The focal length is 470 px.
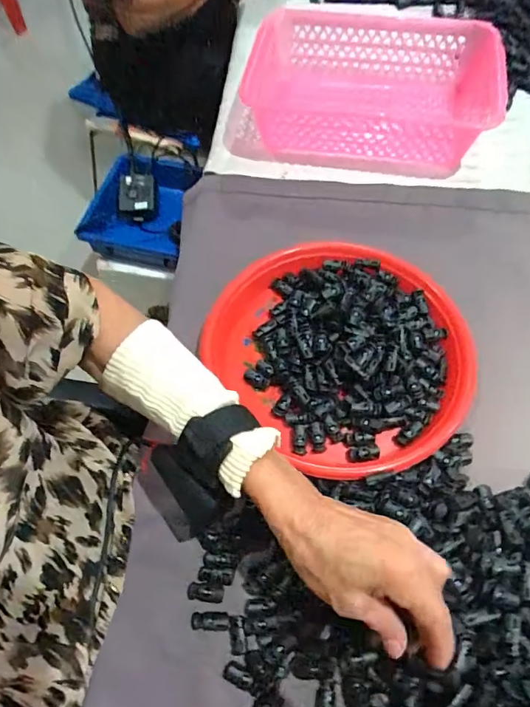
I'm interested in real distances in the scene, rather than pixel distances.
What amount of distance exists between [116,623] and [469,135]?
621 millimetres

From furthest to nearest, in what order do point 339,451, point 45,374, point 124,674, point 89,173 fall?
point 89,173 → point 339,451 → point 124,674 → point 45,374

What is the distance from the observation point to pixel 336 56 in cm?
71.2

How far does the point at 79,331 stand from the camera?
31.8cm

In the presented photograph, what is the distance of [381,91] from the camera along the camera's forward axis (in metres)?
0.730

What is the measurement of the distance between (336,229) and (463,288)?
17.2cm

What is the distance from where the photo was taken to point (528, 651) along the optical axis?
0.321 meters

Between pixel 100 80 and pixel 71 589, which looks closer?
pixel 71 589

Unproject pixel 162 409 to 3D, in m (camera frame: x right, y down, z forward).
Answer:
(-0.072, 0.039, 0.322)

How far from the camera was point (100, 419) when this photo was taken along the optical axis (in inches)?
17.87

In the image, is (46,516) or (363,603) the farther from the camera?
(46,516)

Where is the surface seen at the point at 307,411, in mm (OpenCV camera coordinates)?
(39, 56, 441)

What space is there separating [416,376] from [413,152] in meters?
0.316

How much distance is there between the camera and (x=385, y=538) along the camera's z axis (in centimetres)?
28.7

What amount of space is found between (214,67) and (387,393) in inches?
28.68

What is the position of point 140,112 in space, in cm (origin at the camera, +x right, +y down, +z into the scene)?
(-27.7, -53.1, 105.3)

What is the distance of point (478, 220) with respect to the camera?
58.0cm

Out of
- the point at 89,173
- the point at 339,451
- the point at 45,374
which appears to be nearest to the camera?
the point at 45,374

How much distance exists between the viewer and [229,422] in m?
0.316

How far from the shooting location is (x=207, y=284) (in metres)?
0.659

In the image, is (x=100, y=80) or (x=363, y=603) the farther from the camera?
(x=100, y=80)

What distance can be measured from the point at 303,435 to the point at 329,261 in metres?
0.201

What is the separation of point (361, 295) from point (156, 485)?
0.278m
